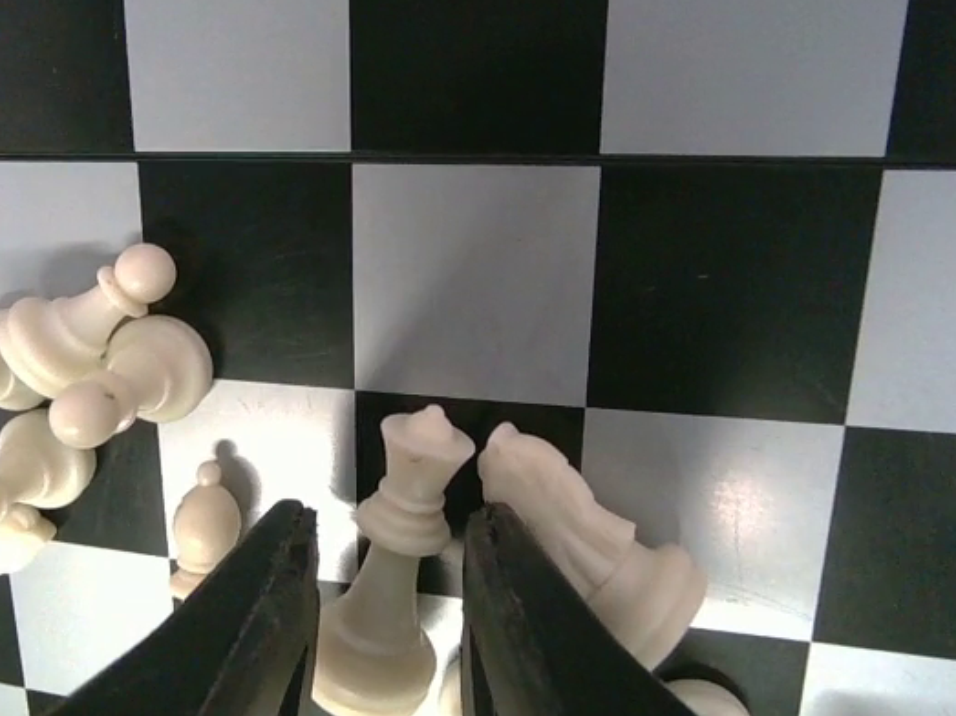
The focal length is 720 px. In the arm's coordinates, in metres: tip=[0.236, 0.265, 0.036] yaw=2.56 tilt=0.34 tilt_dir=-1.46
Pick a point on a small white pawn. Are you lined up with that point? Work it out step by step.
Small white pawn: at (205, 521)
Going straight down, the gripper lands at: (399, 532)
Error right in the picture ≈ -0.029 m
Error up in the picture ≈ -0.002 m
Picture right, in the arm's axes = (cos(yaw), sin(yaw)) = (cos(2.56), sin(2.56)) = (-0.836, 0.549)
Picture up, in the arm's axes = (-sin(yaw), cos(yaw)) = (-0.549, -0.836)
Move = error right * picture right + error up * picture up = -0.029 * (-0.836, 0.549) + (-0.002) * (-0.549, -0.836) = (0.025, -0.014) m
Target = tip + move = (0.236, 0.265) + (0.025, -0.014) = (0.261, 0.251) m
Distance to move = sqrt(0.025^2 + (-0.014)^2) = 0.029 m
Lined up (within 0.02 m)? 0.029 >= 0.02, so no
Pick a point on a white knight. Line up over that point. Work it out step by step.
White knight: at (593, 556)
Going straight down, the gripper lands at: (399, 532)
Error right in the picture ≈ 0.024 m
Error up in the picture ≈ 0.003 m
Picture right, in the arm's axes = (cos(yaw), sin(yaw)) = (cos(2.56), sin(2.56)) = (-0.836, 0.549)
Picture up, in the arm's axes = (-sin(yaw), cos(yaw)) = (-0.549, -0.836)
Move = error right * picture right + error up * picture up = 0.024 * (-0.836, 0.549) + 0.003 * (-0.549, -0.836) = (-0.022, 0.011) m
Target = tip + move = (0.236, 0.265) + (-0.022, 0.011) = (0.214, 0.276) m
Distance to move = sqrt((-0.022)^2 + 0.011^2) = 0.025 m
Already lined up (within 0.02 m)? 0.025 >= 0.02, so no
